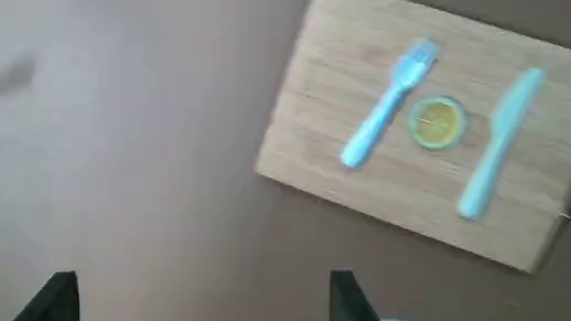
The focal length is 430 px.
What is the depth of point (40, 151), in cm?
60.2
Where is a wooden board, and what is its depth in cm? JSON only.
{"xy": [362, 68], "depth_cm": 48.1}
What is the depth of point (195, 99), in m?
0.541
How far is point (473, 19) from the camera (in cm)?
46.0
